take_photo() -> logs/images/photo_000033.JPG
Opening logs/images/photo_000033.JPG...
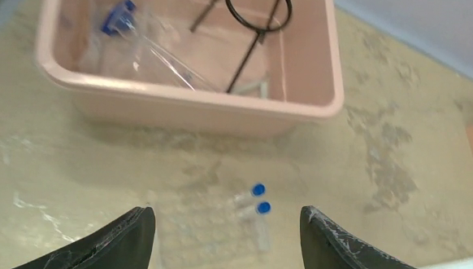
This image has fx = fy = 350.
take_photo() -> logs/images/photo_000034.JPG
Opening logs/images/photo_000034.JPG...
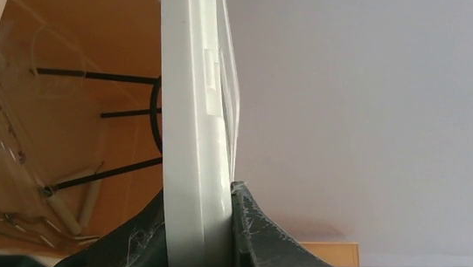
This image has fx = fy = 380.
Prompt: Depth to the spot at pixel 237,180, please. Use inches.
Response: As far as I can tell, the spot at pixel 237,180 is 32.7 inches from the camera.

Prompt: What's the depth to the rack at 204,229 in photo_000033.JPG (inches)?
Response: The range from the camera to the rack at 204,229 in photo_000033.JPG is 16.6 inches.

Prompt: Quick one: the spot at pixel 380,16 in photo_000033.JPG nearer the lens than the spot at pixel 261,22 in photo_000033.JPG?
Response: No.

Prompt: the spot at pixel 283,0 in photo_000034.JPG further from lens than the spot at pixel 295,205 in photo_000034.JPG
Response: No.

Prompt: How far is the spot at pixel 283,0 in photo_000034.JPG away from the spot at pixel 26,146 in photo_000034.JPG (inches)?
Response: The real-world distance between the spot at pixel 283,0 in photo_000034.JPG and the spot at pixel 26,146 in photo_000034.JPG is approximately 13.4 inches.

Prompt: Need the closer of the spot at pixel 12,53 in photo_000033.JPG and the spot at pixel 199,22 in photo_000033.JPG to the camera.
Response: Comparing the spot at pixel 12,53 in photo_000033.JPG and the spot at pixel 199,22 in photo_000033.JPG, the smaller distance from the camera belongs to the spot at pixel 12,53 in photo_000033.JPG.

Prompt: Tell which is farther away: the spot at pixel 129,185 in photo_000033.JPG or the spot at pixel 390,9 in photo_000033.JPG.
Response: Between the spot at pixel 129,185 in photo_000033.JPG and the spot at pixel 390,9 in photo_000033.JPG, the one lying at greater depth is the spot at pixel 390,9 in photo_000033.JPG.

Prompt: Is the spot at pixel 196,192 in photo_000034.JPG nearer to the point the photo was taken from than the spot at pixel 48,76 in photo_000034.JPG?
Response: Yes.

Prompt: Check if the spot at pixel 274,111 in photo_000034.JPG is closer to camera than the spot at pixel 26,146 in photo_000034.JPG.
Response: No.

